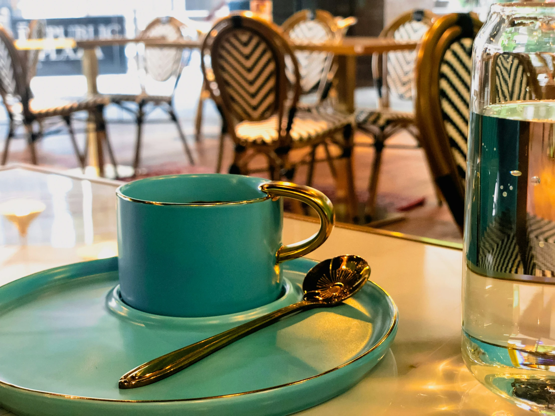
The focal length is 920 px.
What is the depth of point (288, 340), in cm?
41.5
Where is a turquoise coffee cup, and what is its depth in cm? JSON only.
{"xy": [208, 242], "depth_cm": 41.7}
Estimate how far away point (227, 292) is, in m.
0.422
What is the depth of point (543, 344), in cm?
39.5
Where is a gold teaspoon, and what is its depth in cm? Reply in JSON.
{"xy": [316, 295], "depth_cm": 45.0}
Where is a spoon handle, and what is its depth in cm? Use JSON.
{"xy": [202, 349], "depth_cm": 39.9}
